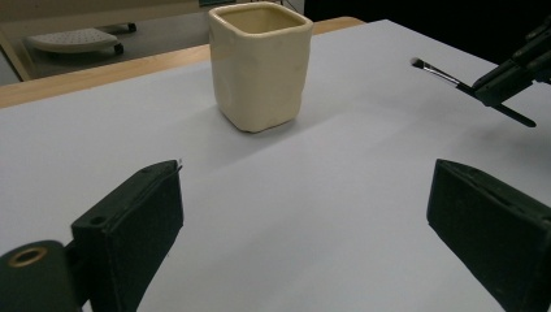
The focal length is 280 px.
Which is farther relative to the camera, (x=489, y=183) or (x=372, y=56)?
(x=372, y=56)

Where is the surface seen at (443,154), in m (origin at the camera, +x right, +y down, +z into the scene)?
(0.185, -0.002, 0.305)

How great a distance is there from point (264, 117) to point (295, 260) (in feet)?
0.47

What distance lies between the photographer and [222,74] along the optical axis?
0.909ft

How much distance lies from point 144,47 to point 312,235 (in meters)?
1.92

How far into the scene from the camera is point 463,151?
0.31m

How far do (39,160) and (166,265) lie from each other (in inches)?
6.66

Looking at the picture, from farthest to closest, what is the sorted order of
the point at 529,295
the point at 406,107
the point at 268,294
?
1. the point at 406,107
2. the point at 268,294
3. the point at 529,295

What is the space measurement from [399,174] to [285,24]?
19.2cm

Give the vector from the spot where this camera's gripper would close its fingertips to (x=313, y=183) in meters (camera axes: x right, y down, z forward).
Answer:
(0.026, 0.020, 0.147)

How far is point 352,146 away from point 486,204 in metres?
0.24

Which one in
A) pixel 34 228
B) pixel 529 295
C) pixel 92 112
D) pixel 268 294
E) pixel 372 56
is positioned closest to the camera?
pixel 529 295

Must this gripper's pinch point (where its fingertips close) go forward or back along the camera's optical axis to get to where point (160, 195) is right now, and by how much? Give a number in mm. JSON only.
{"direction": "back", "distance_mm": 35}

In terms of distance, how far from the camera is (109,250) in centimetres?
5.9

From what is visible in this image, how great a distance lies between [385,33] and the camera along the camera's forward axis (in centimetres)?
57.2

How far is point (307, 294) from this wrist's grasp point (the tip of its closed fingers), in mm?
115

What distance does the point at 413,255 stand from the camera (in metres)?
0.21

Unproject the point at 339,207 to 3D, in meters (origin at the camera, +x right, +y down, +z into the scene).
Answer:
(0.056, 0.045, 0.242)

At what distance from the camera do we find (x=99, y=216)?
2.42 inches

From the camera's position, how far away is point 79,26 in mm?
1164

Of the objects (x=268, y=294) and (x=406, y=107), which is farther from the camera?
(x=406, y=107)

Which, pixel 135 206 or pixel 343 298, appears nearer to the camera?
pixel 135 206

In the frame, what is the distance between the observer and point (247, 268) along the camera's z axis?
0.20m

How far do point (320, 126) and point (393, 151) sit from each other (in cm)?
8.3

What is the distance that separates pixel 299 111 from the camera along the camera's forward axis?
343 mm

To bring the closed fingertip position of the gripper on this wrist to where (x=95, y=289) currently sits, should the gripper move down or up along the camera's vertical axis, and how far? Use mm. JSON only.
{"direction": "down", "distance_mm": 23}

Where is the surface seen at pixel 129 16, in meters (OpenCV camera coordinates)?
(-0.650, -0.624, 1.249)
